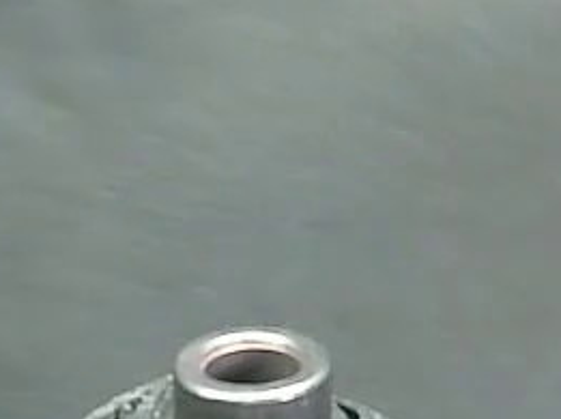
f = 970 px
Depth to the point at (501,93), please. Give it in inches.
10.2 inches or so.
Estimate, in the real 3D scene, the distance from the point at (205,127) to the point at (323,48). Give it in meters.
0.040 meters
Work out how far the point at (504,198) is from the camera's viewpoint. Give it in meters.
Roughly 0.247 meters.
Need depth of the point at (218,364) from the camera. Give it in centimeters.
The point at (218,364) sits about 12.4 centimeters away.
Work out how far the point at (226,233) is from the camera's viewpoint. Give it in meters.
I'd estimate 0.222 meters.
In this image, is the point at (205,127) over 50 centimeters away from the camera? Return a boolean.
false
